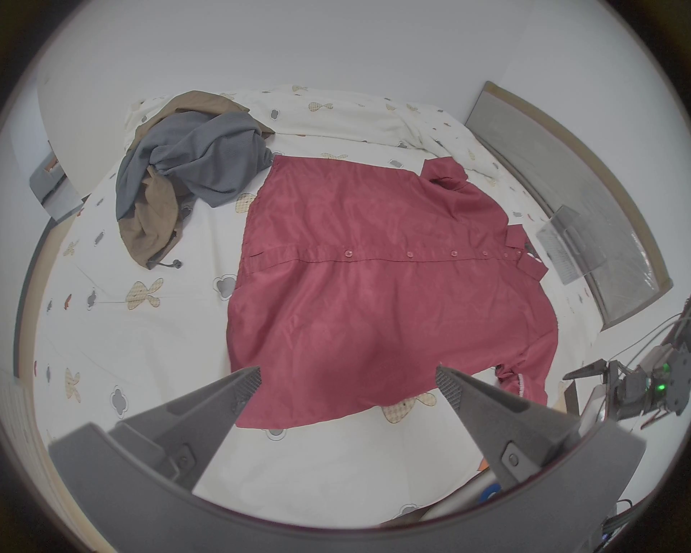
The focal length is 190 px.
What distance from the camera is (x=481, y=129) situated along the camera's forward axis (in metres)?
0.844

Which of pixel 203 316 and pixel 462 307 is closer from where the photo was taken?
pixel 203 316

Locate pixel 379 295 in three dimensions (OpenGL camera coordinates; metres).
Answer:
(0.048, -0.024, -0.262)

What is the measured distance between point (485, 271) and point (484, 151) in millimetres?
672

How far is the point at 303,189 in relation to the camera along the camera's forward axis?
34.3 cm

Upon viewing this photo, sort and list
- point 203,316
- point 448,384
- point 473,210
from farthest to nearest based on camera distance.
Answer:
point 473,210 → point 203,316 → point 448,384

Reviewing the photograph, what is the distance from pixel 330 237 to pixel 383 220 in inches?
4.22

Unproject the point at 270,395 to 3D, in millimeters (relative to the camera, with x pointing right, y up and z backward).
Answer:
(-80, -124, -171)

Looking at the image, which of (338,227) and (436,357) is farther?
(338,227)

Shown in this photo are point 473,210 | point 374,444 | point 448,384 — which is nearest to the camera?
point 448,384

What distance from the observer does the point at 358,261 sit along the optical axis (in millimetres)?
284

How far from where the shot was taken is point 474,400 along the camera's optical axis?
54 millimetres

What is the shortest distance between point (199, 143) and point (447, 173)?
51.3cm

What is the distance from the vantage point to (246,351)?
0.184 metres

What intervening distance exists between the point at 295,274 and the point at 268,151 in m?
0.333

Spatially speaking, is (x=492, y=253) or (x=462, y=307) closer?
(x=462, y=307)

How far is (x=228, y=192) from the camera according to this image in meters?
0.299

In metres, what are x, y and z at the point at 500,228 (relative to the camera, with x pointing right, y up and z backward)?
(0.387, 0.123, -0.375)

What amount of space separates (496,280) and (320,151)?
521 mm

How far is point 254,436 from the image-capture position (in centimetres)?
15.5

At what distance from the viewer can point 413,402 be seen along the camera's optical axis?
20.0cm

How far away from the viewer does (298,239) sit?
283 mm

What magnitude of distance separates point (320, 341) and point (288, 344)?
39 millimetres
